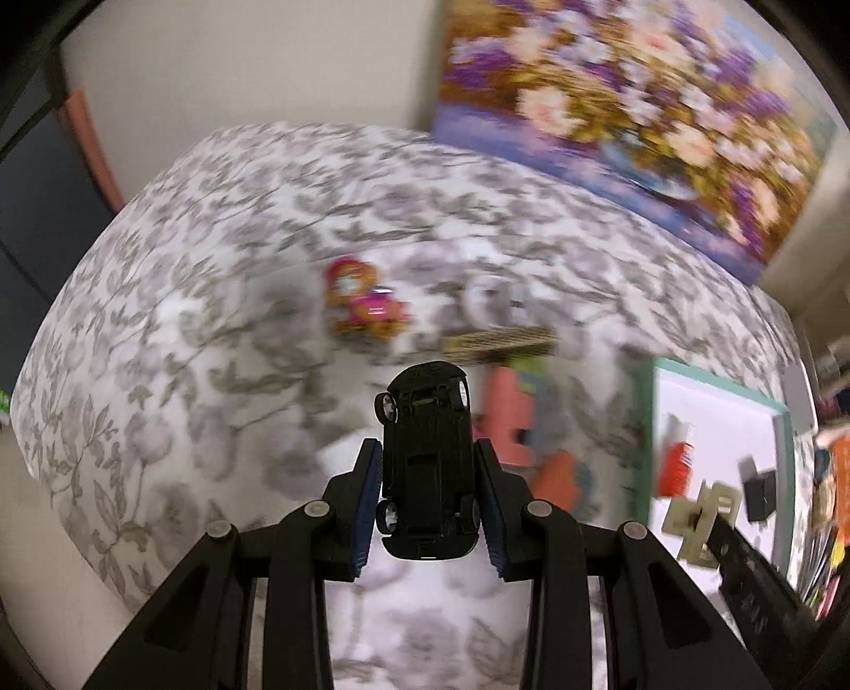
Q1. If the image is covered over from the top downward, is the black toy car hidden before the gold bar?
A1. No.

Q2. Assuming they are the same real size, which would fill less of this camera's frame, the black toy car or the gold bar?
A2. The gold bar.

Q3. Stitching this image onto the left end of a panorama, would the tray at pixel [651, 440] sit nearer the stitch line than the far edge?
A3. Yes.

Q4. A scan reads the image's pixels row by row starting from the bottom. Which does it reach first, the black toy car or the gold bar?
A4. The black toy car.

